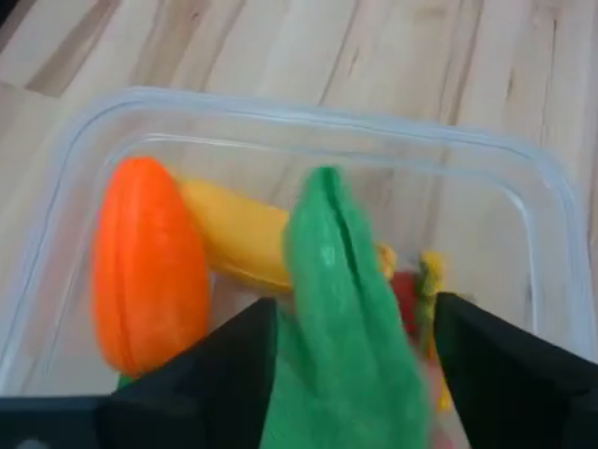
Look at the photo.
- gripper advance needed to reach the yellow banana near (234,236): 0.051 meters
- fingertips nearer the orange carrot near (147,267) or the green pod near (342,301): The green pod
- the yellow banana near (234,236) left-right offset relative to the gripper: 0.040 meters to the left
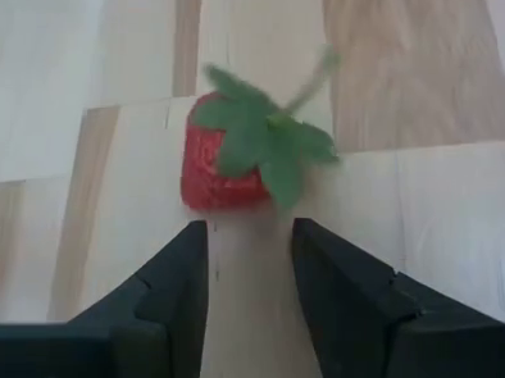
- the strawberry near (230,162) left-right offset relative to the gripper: 0.006 meters to the left
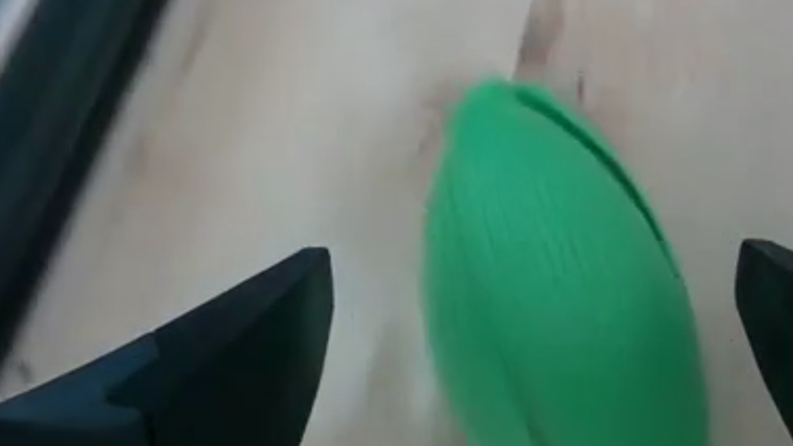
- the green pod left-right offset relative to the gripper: 0.007 meters to the right
